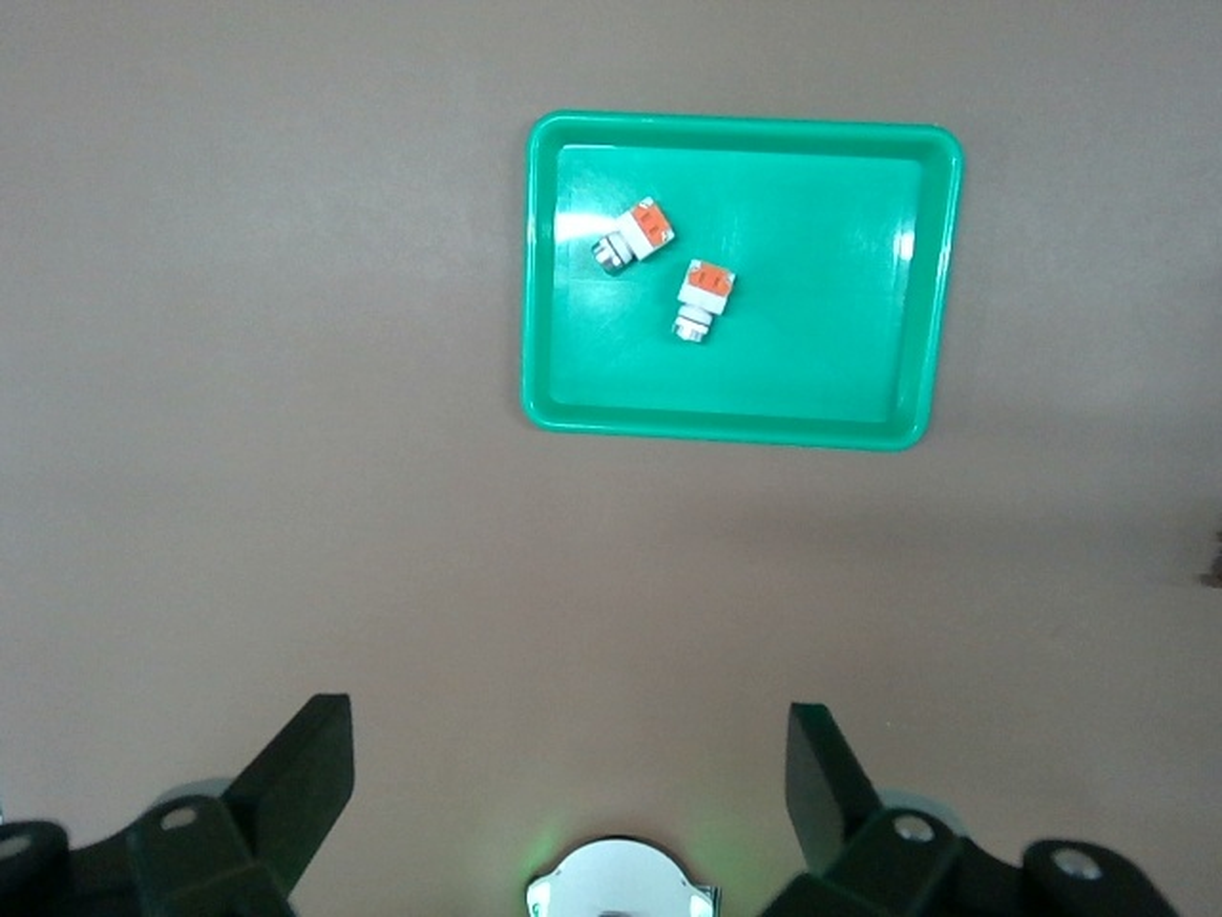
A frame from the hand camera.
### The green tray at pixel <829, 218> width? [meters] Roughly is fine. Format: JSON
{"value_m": 0.34}

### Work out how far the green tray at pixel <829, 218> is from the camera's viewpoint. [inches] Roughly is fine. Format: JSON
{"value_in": 24}

